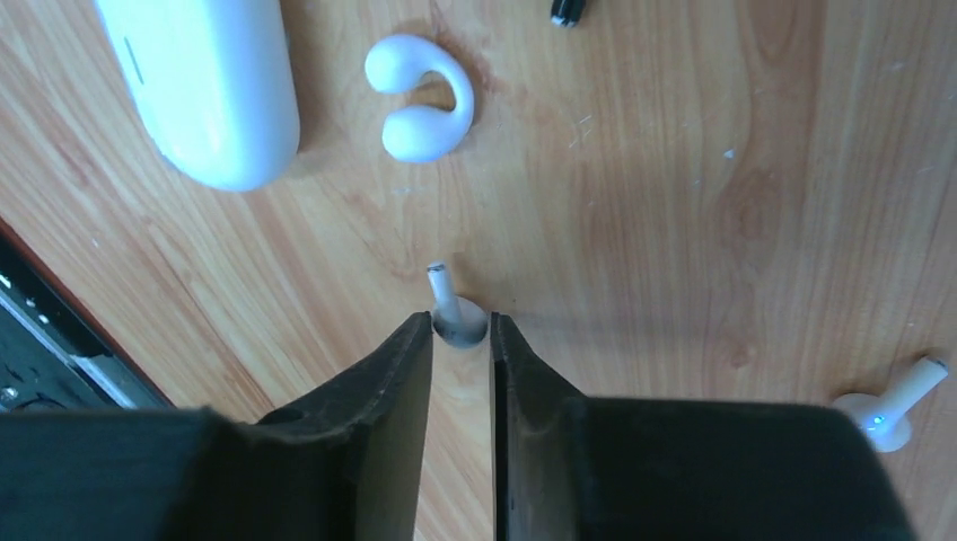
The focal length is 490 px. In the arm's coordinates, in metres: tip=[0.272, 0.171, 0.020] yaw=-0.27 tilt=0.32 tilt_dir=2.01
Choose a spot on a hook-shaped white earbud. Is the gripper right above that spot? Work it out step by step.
Hook-shaped white earbud: at (421, 134)
Where the gripper would land: (454, 326)
Gap right in the picture ≈ -0.004 m
Gap up in the picture ≈ 0.062 m
Picture right, in the arm's axes = (cos(yaw), sin(yaw)) = (cos(-0.27), sin(-0.27)) = (0.964, -0.267)
Picture up, in the arm's axes = (-sin(yaw), cos(yaw)) = (0.267, 0.964)
Move = gap right × picture right + gap up × picture up = -0.004 × (0.964, -0.267) + 0.062 × (0.267, 0.964) = (0.013, 0.061) m
New position = tip + move = (0.272, 0.171) + (0.013, 0.061) = (0.285, 0.232) m
Distance to move = √(0.013² + 0.061²) = 0.062 m
Lined up (within 0.02 m)? 0.062 ≥ 0.02, so no
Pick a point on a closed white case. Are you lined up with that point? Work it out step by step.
Closed white case: at (203, 80)
Where the gripper would land: (454, 326)
Gap right in the picture ≈ -0.049 m
Gap up in the picture ≈ 0.075 m
Picture right, in the arm's axes = (cos(yaw), sin(yaw)) = (cos(-0.27), sin(-0.27)) = (0.964, -0.267)
Picture up, in the arm's axes = (-sin(yaw), cos(yaw)) = (0.267, 0.964)
Move = gap right × picture right + gap up × picture up = -0.049 × (0.964, -0.267) + 0.075 × (0.267, 0.964) = (-0.027, 0.085) m
New position = tip + move = (0.272, 0.171) + (-0.027, 0.085) = (0.245, 0.256) m
Distance to move = √((-0.027)² + 0.085²) = 0.089 m
Lined up (within 0.02 m)? 0.089 ≥ 0.02, so no
